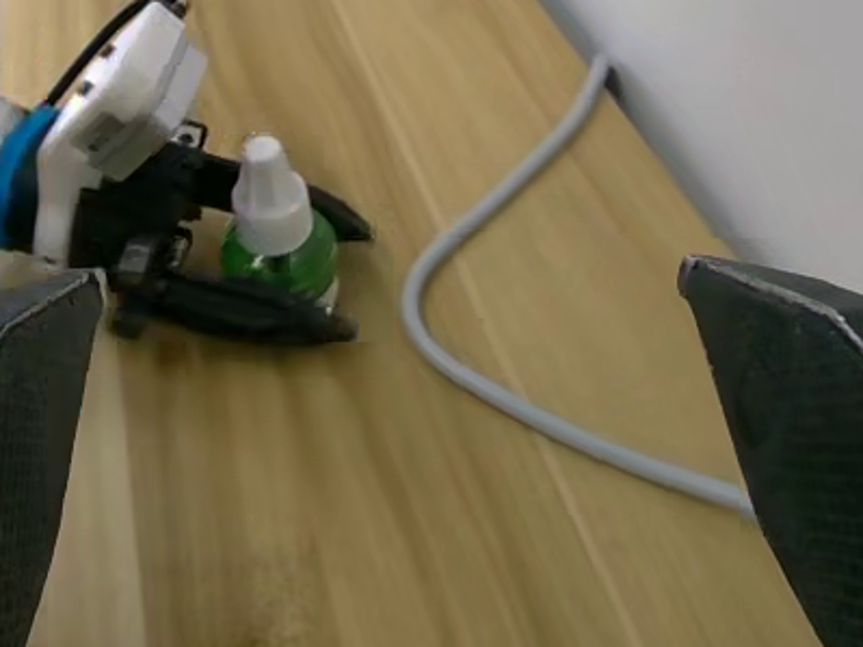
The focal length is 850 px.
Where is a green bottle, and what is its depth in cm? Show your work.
Position in the image: (277, 241)
Edges: (233, 209), (331, 229)
Size in pixels = sqrt((331 - 233)**2 + (229 - 209)**2) = 100 px
True size ~ 4.0 cm
Distance from the camera = focal length * true size / size in pixels = 850 * 4.0 / 100 = 34.0 cm
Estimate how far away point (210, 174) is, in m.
0.33
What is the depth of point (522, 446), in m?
0.28
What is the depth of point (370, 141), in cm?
39.4
